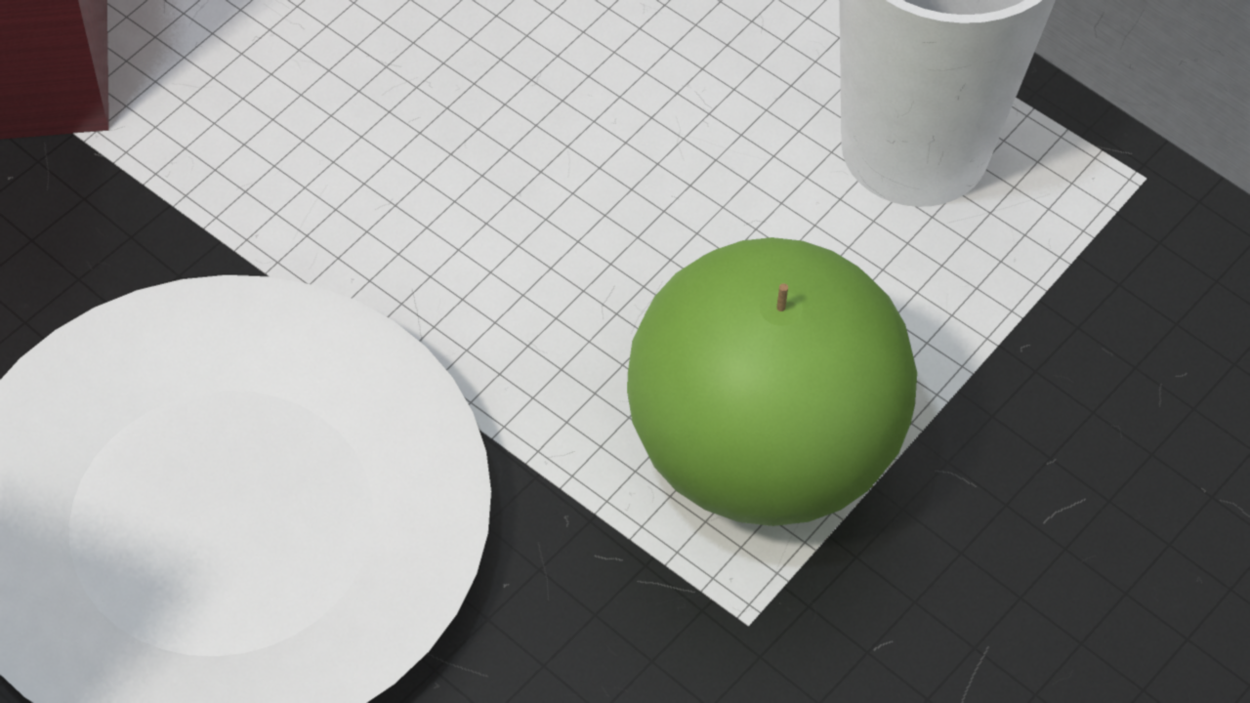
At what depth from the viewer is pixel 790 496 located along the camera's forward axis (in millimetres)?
729

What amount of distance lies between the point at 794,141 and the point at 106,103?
22.5cm

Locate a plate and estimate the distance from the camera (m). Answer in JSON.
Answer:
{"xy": [231, 500], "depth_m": 0.770}

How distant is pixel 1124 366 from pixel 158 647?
0.306m

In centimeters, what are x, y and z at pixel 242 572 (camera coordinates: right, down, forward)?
(-11.1, 6.4, 75.7)

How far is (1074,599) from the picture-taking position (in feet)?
2.505

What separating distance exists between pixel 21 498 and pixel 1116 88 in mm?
1181

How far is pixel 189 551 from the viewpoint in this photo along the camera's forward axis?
0.761 meters

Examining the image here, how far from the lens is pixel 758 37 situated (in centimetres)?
87.6

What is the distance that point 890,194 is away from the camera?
0.836 m

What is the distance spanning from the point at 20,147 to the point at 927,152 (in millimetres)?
292

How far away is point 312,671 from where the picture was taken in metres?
0.733

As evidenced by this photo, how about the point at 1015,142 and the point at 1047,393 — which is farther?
the point at 1015,142

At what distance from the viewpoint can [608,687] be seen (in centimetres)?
74.5

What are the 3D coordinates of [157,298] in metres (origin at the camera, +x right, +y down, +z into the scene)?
(-0.143, -0.016, 0.795)

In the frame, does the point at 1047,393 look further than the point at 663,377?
Yes

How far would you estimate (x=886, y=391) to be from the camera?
72.7 cm

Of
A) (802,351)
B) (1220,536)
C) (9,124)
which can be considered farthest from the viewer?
(9,124)
